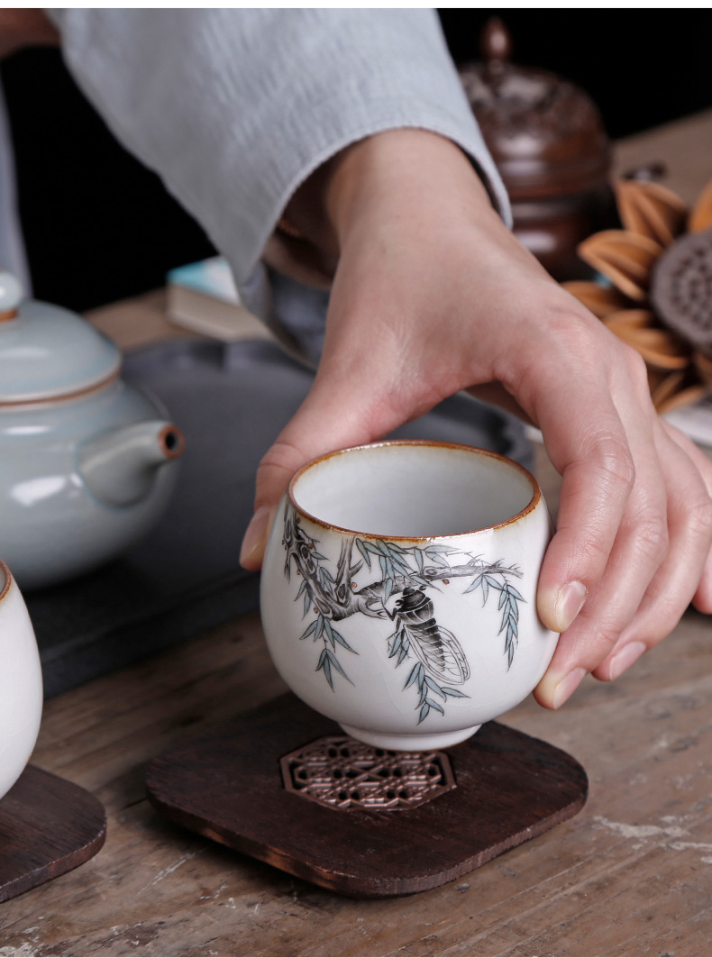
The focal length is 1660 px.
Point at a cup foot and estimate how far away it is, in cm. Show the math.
Position in the image: (409, 740)
Edges: (344, 731), (473, 734)
Apparent span = sqrt((473 - 344)**2 + (734 - 731)**2) = 129 px
True span ~ 3.5 cm
Distance from the camera = focal length * true span / apparent span = 1660 * 3.5 / 129 = 45.0 cm
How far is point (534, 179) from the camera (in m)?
0.734
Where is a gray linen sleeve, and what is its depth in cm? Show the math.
Position in the image: (261, 101)
Edges: (86, 93), (469, 108)
Apparent span = sqrt((469 - 86)**2 + (108 - 93)**2) = 383 px
True span ~ 13.0 cm
Distance from the camera = focal length * true span / apparent span = 1660 * 13.0 / 383 = 56.3 cm
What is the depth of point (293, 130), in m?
0.546
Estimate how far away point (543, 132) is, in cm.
73.4
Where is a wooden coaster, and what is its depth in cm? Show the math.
Position in the image: (350, 829)
Edges: (147, 783), (576, 809)
Apparent span = sqrt((576 - 147)**2 + (809 - 783)**2) = 430 px
True span ~ 11.4 cm
Distance from the camera = focal length * true span / apparent span = 1660 * 11.4 / 430 = 44.0 cm
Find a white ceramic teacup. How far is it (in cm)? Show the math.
Position in the image: (408, 591)
Edges: (399, 746), (414, 442)
Apparent span = sqrt((414 - 399)**2 + (746 - 442)**2) = 304 px
True span ~ 7.8 cm
Distance from the camera = focal length * true span / apparent span = 1660 * 7.8 / 304 = 42.6 cm
